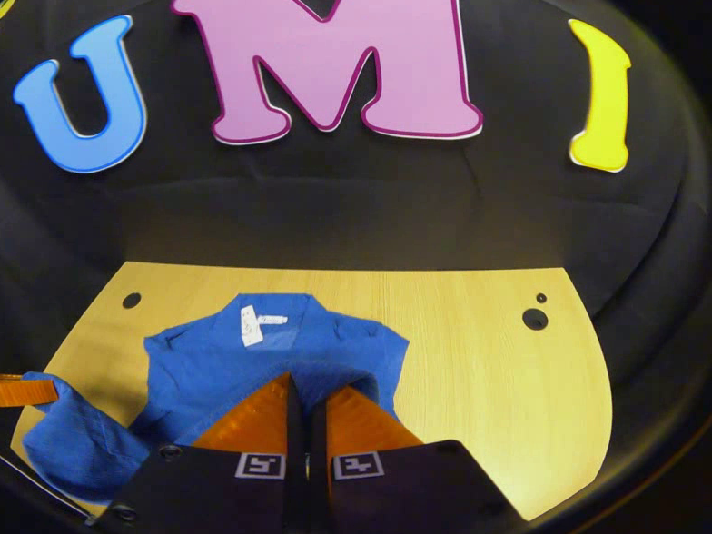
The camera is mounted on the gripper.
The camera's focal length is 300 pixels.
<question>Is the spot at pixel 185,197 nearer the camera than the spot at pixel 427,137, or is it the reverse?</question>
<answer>the spot at pixel 427,137</answer>
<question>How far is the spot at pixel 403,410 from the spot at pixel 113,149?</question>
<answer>approx. 66.1 cm</answer>
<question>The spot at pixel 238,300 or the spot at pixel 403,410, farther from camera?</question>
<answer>the spot at pixel 238,300</answer>
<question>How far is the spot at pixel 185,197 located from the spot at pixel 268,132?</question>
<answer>approx. 22.0 cm</answer>
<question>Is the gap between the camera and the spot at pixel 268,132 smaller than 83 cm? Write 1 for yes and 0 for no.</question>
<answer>1</answer>
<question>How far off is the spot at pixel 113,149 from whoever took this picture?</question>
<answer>approx. 32.4 cm</answer>
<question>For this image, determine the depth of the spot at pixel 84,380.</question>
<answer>approx. 35.6 cm</answer>
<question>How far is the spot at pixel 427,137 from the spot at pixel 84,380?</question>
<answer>approx. 78.6 cm</answer>
